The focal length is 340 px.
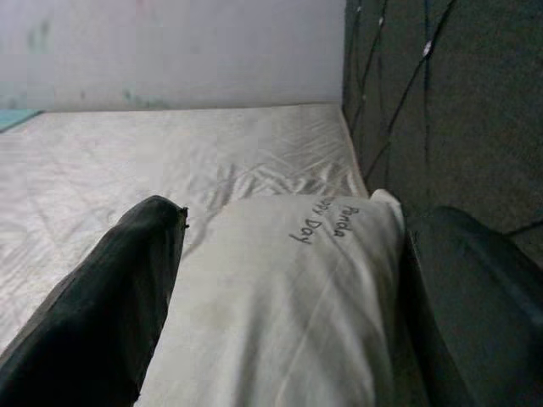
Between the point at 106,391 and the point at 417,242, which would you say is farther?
the point at 417,242

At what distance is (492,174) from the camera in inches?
10.47

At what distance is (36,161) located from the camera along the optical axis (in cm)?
101.2

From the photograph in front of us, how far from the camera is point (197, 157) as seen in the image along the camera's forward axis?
0.965m

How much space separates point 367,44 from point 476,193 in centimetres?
55.7

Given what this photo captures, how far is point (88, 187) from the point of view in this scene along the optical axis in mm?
869

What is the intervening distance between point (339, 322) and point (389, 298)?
95mm

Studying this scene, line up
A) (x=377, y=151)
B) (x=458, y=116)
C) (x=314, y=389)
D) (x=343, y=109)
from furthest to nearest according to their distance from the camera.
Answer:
1. (x=343, y=109)
2. (x=377, y=151)
3. (x=458, y=116)
4. (x=314, y=389)

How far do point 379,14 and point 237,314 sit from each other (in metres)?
0.584

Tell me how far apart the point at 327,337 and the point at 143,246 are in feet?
0.897

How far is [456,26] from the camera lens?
33.0 centimetres

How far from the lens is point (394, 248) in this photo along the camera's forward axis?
0.451 meters

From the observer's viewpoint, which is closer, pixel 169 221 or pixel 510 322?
pixel 510 322

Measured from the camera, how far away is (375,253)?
41.8 cm

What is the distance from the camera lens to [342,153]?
0.920 m

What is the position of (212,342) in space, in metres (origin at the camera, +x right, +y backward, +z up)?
(-0.056, -0.322, -0.131)

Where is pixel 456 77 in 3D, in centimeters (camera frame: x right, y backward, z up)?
(17.5, -32.8, 11.7)

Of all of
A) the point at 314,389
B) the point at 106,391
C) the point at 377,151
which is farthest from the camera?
the point at 377,151

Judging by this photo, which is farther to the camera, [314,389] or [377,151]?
[377,151]

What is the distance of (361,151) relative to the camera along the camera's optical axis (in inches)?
32.55

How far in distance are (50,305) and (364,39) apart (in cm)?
84.4

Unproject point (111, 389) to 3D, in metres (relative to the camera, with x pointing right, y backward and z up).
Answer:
(-0.029, -0.062, -0.034)
